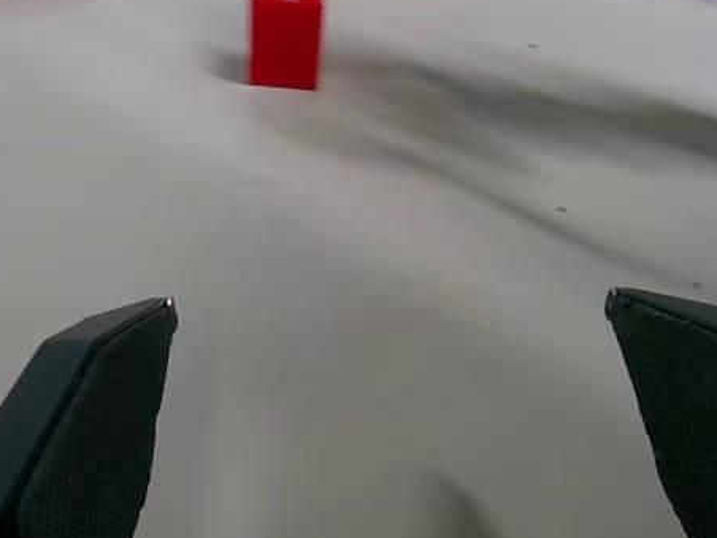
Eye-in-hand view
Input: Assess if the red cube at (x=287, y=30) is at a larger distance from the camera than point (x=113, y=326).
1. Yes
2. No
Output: 1
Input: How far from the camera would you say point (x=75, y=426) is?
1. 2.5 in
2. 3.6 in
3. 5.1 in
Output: 1
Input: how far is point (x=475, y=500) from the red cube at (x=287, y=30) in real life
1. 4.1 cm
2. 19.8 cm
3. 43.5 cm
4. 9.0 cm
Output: 2
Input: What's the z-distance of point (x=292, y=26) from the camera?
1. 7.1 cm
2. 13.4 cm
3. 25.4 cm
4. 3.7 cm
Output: 3
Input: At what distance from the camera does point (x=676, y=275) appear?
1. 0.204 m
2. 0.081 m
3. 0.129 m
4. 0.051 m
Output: 1
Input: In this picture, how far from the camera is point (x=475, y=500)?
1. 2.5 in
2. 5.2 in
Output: 2
